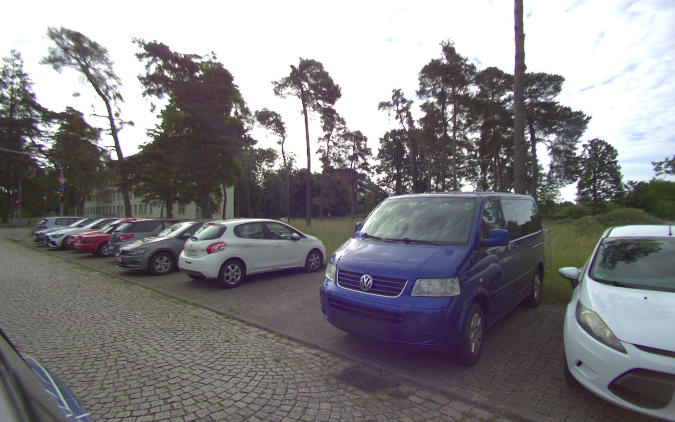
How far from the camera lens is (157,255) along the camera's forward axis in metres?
9.26

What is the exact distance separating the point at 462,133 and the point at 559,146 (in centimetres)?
1364

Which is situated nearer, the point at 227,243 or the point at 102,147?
the point at 227,243

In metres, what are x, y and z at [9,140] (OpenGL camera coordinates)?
(-44.43, 9.28, -48.25)

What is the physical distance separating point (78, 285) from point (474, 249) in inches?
321

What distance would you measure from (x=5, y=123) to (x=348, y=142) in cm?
5008

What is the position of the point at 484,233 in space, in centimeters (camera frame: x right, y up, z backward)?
(213, -33, -492)

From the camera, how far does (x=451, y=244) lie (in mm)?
3876

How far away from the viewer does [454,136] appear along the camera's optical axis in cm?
4513

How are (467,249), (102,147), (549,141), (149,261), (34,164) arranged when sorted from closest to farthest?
(467,249) < (149,261) < (102,147) < (549,141) < (34,164)

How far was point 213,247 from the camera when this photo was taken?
7599 millimetres

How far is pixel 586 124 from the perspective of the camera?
37.1m

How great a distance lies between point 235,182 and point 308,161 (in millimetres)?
9450

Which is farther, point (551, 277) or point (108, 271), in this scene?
point (108, 271)

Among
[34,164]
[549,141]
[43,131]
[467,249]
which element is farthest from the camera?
[43,131]

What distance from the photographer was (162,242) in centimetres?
941

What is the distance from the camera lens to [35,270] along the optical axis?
9730mm

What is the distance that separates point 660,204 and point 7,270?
354 feet

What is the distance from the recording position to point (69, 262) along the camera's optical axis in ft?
39.2

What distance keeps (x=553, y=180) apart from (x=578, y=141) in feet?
16.1

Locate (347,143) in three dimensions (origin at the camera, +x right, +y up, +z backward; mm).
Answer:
(2897, 12608, -68860)

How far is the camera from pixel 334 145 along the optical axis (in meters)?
65.8

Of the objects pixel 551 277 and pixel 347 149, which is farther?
pixel 347 149
